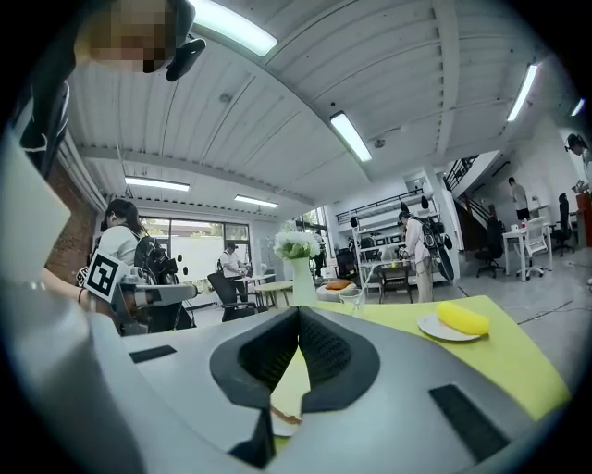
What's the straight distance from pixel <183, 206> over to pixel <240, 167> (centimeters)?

They're about 227.3 cm apart.

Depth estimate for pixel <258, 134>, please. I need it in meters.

About 1.800 m from the camera.

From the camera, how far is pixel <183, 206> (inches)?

Approximately 126.4 in.

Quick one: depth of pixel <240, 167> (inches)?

Maybe 96.7 in.

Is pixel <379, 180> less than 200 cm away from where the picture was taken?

no

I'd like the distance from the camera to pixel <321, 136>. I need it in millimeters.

Somewhere near 1991 mm.

